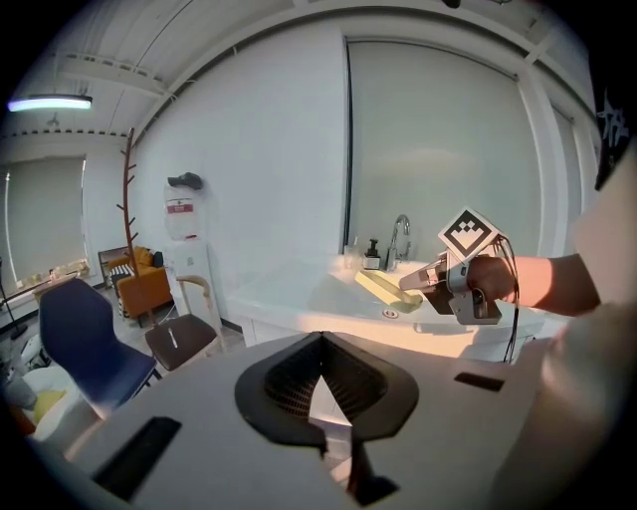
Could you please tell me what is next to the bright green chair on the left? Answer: The chair on the left is dark blue, not green.
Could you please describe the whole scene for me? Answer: This is a wide-angle view of a bright room with white walls, where a person's hand works a gripper device near a sink and faucet. Chairs, a wooden coat stand and an orange seat are on the left. Part of a grey device with a black opening fills the foreground.
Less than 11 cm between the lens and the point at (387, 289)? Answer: no
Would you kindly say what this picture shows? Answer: A hand holding a gripper device with a black-and-white marker reaches over a white counter by a sink in a bright room.
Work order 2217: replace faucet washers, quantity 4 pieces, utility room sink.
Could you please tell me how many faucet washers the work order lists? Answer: The work order lists 4 pieces.
